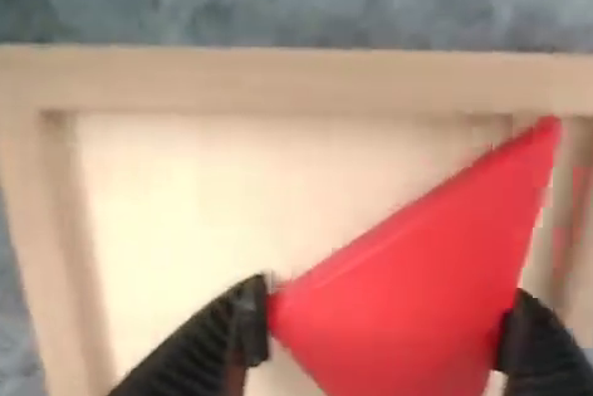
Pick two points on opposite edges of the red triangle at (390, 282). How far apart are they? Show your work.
Real size: about 4.0 cm
Edge pixels: (323, 262), (500, 315)
Size in pixels = sqrt((500 - 323)^2 + (315 - 262)^2) = 185 px
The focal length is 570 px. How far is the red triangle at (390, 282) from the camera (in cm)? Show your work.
Distance from the camera = focal length * real size / size in pixels = 570 * 4.0 / 185 = 12.3 cm
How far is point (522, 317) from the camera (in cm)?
11.6
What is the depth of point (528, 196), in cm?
11.7
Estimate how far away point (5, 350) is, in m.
0.13
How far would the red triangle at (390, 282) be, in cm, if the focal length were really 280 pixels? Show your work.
Distance from the camera = focal length * real size / size in pixels = 280 * 4.0 / 185 = 6.1 cm
